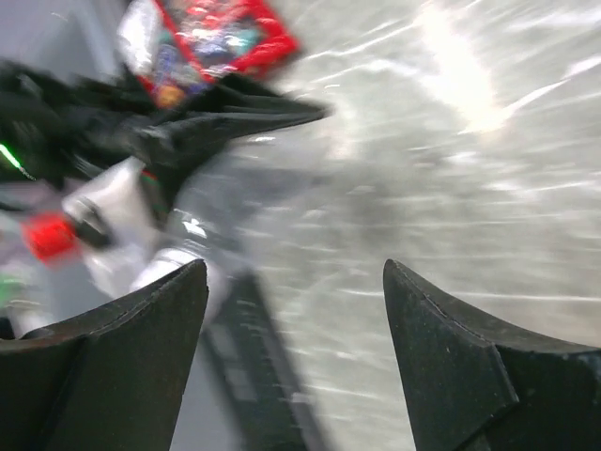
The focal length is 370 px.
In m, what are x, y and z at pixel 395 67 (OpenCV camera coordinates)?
(0.096, -0.170, 0.400)

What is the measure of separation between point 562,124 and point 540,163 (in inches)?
1.52

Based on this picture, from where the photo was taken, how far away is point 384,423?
0.436 m

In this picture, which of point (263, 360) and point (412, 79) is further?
point (263, 360)

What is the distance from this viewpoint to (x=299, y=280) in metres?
0.472

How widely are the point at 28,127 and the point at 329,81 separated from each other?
0.309 m

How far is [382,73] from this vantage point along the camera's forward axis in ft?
1.334

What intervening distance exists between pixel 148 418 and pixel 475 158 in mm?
367

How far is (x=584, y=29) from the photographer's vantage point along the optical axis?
326 mm

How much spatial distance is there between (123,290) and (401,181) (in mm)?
301

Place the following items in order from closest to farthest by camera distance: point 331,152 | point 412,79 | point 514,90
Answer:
point 514,90 → point 412,79 → point 331,152

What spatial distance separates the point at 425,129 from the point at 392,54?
0.090 metres

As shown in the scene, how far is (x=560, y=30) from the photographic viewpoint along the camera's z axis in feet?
1.094

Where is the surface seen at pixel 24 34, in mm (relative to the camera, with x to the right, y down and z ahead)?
(-514, -344, 666)

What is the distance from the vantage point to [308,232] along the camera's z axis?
46.2cm

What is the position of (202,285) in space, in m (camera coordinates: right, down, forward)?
(-0.041, 0.024, 0.143)

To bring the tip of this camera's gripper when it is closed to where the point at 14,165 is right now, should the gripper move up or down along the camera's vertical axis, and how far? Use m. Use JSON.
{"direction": "up", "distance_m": 0.053}

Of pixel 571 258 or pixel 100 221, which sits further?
pixel 571 258

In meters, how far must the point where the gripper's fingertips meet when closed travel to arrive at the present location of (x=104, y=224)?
0.112

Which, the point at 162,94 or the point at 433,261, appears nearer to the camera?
the point at 433,261

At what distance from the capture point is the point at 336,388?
46.0 cm

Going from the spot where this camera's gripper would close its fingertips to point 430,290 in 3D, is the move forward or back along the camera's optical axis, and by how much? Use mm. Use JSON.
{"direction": "back", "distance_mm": 42}

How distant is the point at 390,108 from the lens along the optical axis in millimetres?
406

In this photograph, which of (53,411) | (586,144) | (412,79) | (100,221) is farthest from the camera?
(412,79)

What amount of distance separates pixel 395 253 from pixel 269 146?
8.18 inches

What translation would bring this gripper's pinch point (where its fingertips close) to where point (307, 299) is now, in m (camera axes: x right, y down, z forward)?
(0.005, 0.078, 0.320)

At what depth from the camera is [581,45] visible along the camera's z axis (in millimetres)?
327
